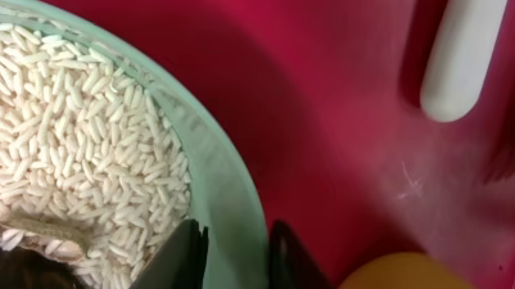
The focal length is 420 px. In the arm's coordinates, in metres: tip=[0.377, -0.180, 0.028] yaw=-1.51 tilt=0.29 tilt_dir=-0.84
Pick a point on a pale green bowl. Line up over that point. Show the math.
Pale green bowl: at (218, 189)
Going straight down, the gripper lands at: (234, 241)
Offset right in the picture ~ -0.001 m
Offset up in the picture ~ 0.010 m
Picture right, in the arm's axes = (cos(yaw), sin(yaw)) = (cos(-1.51), sin(-1.51)) = (0.061, -0.998)
Picture up, in the arm's axes = (-sin(yaw), cos(yaw)) = (0.998, 0.061)
Move = offset right * picture right + offset up * picture up = -0.001 * (0.061, -0.998) + 0.010 * (0.998, 0.061) = (0.010, 0.002) m
Target = tip + move = (0.377, -0.180) + (0.010, 0.002) = (0.387, -0.178) m
Distance to move = sqrt(0.010**2 + 0.002**2) = 0.010 m
Lined up before moving (within 0.02 m)? 0.010 < 0.02, so yes
